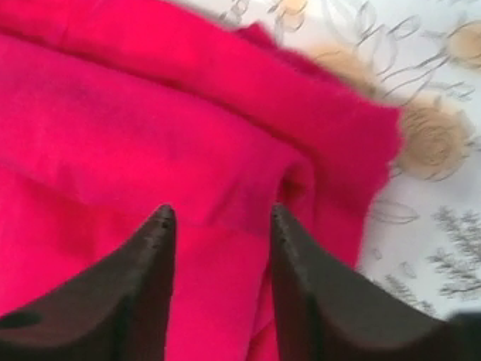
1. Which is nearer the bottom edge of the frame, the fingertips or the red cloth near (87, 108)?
the fingertips
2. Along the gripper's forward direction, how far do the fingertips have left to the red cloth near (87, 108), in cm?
7.1 centimetres
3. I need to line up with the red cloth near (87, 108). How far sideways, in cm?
5.5 centimetres left
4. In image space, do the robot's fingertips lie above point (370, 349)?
yes
